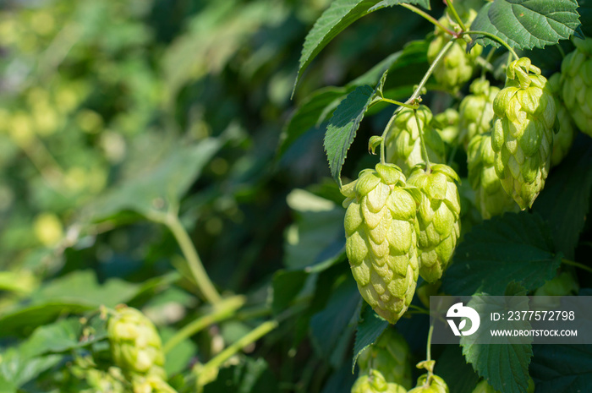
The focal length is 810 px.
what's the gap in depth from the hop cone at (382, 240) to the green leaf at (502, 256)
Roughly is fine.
47 millimeters

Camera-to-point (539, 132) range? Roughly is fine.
223 millimeters

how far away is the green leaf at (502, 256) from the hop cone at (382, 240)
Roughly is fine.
65 millimeters

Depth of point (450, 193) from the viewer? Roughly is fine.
227 millimeters

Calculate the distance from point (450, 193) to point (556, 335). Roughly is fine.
64 millimeters

